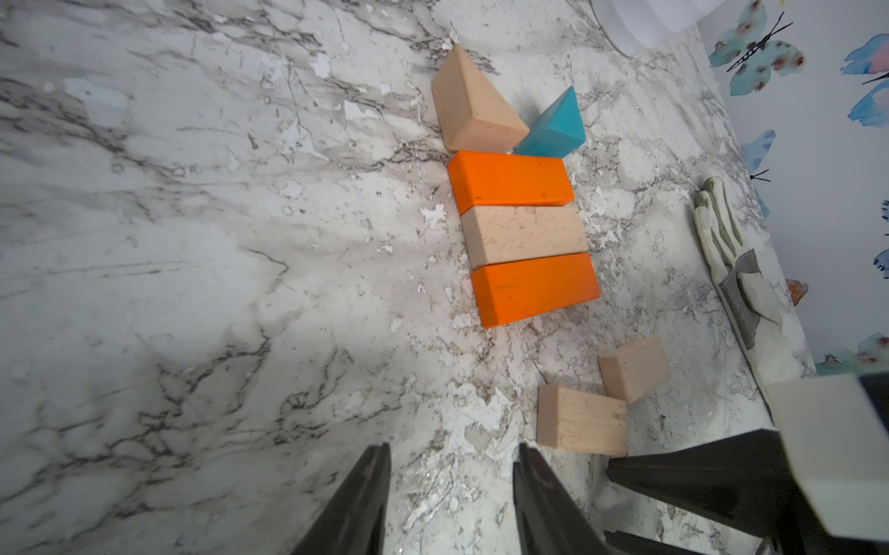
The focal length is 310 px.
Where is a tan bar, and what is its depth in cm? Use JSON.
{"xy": [524, 234], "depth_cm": 17.5}
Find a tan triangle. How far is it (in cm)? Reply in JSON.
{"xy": [473, 102], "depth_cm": 15.6}
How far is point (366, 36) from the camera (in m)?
0.166
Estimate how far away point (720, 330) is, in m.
0.319
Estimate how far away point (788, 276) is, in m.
0.538
